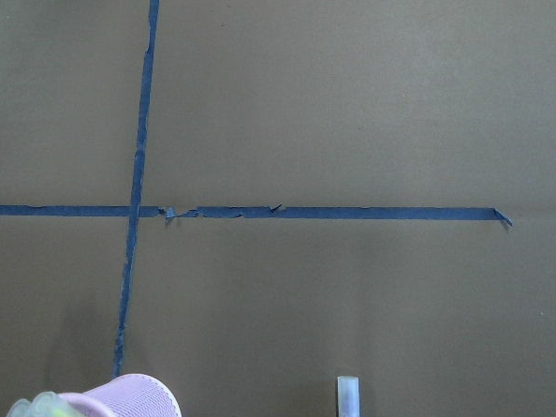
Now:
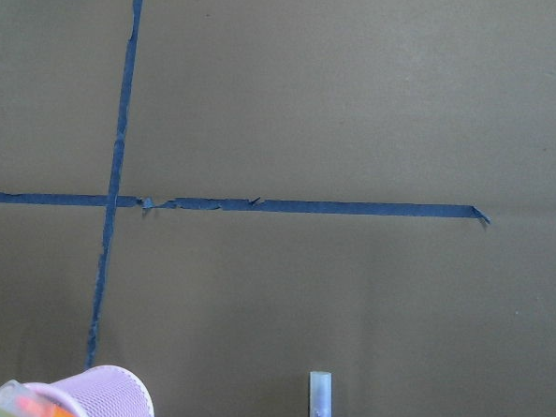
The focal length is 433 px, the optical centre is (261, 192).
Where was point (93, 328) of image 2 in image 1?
[119, 337]
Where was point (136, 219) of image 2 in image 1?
[159, 229]
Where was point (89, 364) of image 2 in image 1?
[117, 373]
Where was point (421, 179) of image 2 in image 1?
[441, 183]
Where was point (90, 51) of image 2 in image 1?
[108, 63]
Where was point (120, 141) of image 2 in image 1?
[140, 152]
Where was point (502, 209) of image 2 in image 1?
[523, 211]
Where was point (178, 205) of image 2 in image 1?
[200, 214]
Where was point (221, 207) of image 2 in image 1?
[243, 215]
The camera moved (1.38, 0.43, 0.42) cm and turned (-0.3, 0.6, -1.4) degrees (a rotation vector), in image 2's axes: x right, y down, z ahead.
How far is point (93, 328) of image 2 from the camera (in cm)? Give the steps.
Match in image 1: (119, 337)
Lens distortion: small
Corrected for the turn = (119, 337) rotated by (0.3, -0.6, 1.4) degrees = (111, 331)
Shift in x = 111 - 93 = 18 px
Pixels from centre = 111 - 261 = -150 px
Depth = (focal length × move right - pixels from centre × move ahead) / shift = (433 × 1.38 - (-150) × 0.42) / 18 = (597.54 - (-63)) / 18 = 660.54 / 18 = 36.7 cm
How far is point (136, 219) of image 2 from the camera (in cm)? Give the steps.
Match in image 1: (159, 229)
Lens distortion: small
Corrected for the turn = (159, 229) rotated by (0.3, -0.6, 1.4) degrees = (153, 224)
Shift in x = 153 - 136 = 17 px
Pixels from centre = 153 - 261 = -108 px
Depth = (focal length × move right - pixels from centre × move ahead) / shift = (433 × 1.38 - (-108) × 0.42) / 17 = (597.54 - (-45.36)) / 17 = 642.9 / 17 = 37.8 cm
